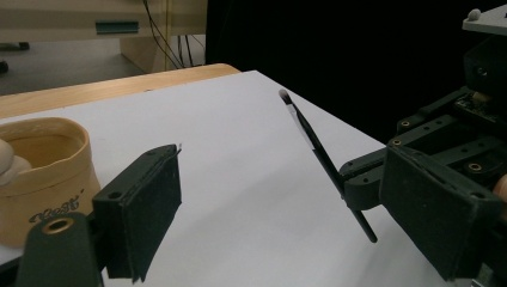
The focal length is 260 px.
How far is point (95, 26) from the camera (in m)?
1.264
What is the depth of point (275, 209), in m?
0.299
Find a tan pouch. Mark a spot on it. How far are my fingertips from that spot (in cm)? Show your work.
Where the fingertips would meet: at (276, 160), depth ≈ 11.4 cm
Tan pouch: at (52, 189), depth ≈ 19.3 cm
Forward = object depth - fingertip depth = 19.3 - 11.4 = 7.9 cm
Right of the fingertips ≈ -16.1 cm
Down from the fingertips ≈ 2.7 cm
Distance = √(forward² + right² + down²) = √(7.9² + (-16.1)² + 2.7²) = 18.1 cm
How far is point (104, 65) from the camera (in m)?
1.767
